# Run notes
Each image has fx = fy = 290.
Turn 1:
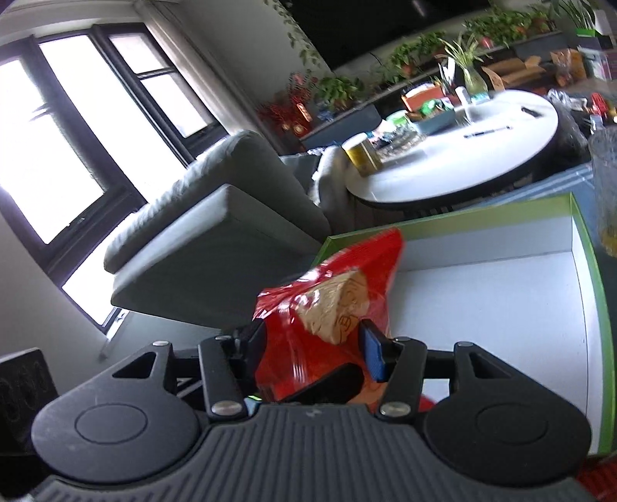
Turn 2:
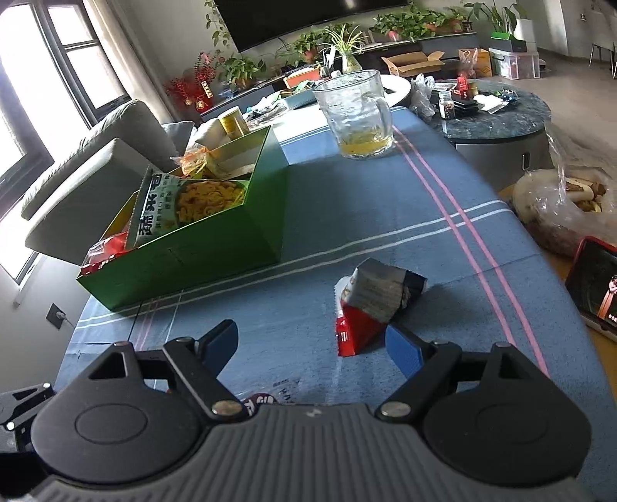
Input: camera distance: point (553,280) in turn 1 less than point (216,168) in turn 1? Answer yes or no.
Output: Yes.
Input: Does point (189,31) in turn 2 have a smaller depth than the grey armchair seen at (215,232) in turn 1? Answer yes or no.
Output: No.
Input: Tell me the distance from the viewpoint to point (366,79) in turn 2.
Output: 26.4 centimeters.
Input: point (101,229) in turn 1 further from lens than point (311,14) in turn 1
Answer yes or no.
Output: No.
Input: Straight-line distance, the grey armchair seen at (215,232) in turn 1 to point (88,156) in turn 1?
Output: 114.1 centimeters.
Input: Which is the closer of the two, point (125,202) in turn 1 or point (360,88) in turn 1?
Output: Point (125,202) in turn 1.
